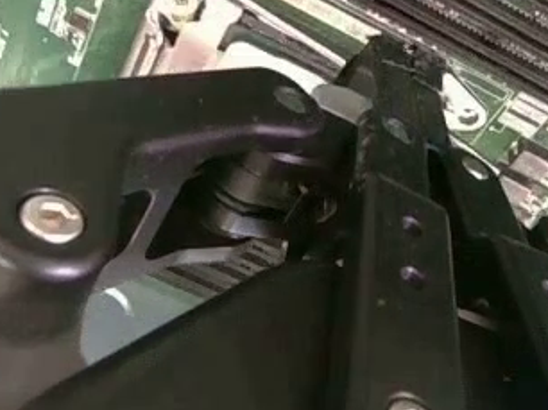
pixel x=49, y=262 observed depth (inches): 2.7
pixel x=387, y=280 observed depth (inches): 3.1
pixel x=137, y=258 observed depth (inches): 3.9
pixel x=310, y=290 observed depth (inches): 3.3
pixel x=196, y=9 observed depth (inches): 6.9
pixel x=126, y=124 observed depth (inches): 3.5
